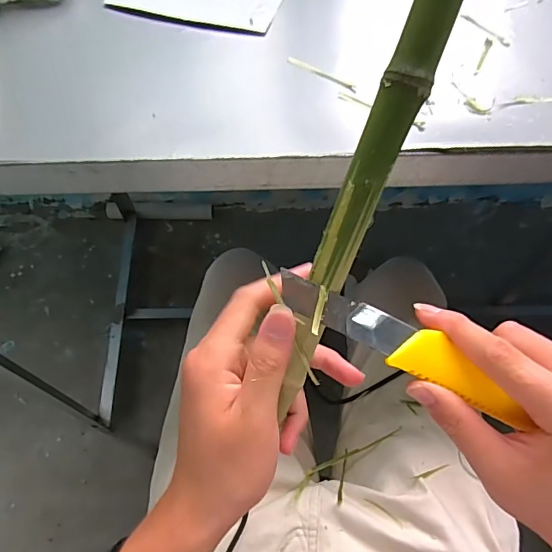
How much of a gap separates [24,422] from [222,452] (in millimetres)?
989

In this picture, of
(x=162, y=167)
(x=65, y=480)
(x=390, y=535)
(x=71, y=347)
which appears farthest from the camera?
(x=71, y=347)

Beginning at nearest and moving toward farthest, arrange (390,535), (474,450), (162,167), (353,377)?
(474,450) → (353,377) → (162,167) → (390,535)

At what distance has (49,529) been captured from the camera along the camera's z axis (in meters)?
0.884

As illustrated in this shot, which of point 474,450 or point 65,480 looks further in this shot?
point 65,480

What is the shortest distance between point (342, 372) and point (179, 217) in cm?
105.7

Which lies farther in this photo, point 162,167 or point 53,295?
point 53,295

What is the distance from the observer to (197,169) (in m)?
0.301

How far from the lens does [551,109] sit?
32.5 cm

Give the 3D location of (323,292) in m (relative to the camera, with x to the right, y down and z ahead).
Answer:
(0.024, 0.010, 0.234)

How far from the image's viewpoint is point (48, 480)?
0.931m

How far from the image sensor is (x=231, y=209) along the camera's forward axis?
1.282m

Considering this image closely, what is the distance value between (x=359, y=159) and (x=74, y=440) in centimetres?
100.3

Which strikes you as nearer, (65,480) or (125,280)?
(65,480)

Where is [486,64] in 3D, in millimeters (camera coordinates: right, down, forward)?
(150, -148, 356)

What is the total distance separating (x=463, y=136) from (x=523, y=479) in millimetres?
208

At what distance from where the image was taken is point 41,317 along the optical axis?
1.140 meters

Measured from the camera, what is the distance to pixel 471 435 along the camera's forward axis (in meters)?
0.229

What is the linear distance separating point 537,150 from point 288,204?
1026 millimetres

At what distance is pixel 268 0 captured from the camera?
0.393m

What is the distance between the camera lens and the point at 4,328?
1.132 m

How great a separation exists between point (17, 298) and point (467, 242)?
3.949ft

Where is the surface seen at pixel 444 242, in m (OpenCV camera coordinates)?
(0.454, -0.080, 1.266)
